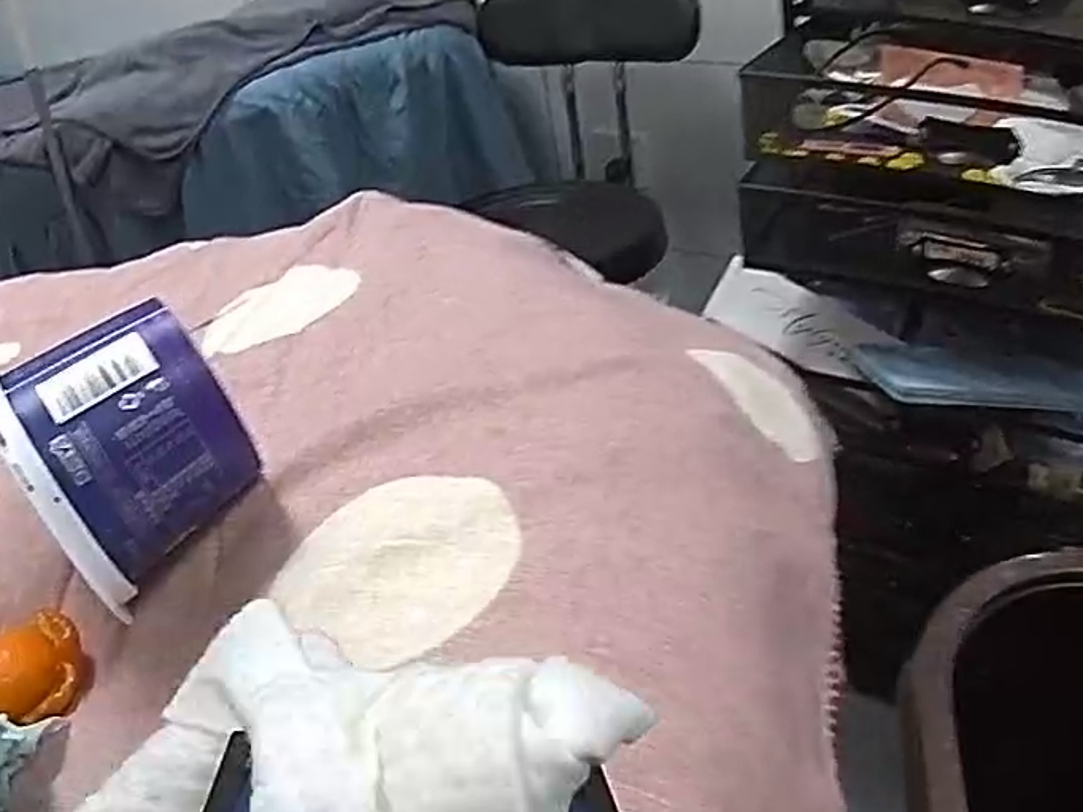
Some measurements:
Q: When painting this scene from back to front, would the black cart be painted before the purple cup?
A: yes
Q: Relative to the black cart, does the purple cup belong to the foreground or the background of the shot?
A: the foreground
Q: Which way should the camera pan to bring the orange peel to the centre of the view, right or left?
A: left
Q: If you packed items into a bag while scanning the picture left to right, would the black cart go in after the purple cup?
A: yes
Q: After spinning the image a full circle, would the orange peel lie left or right of centre?
A: left
Q: If I tell someone standing where the camera is to look left of the purple cup to find the black cart, is that correct advice?
A: no
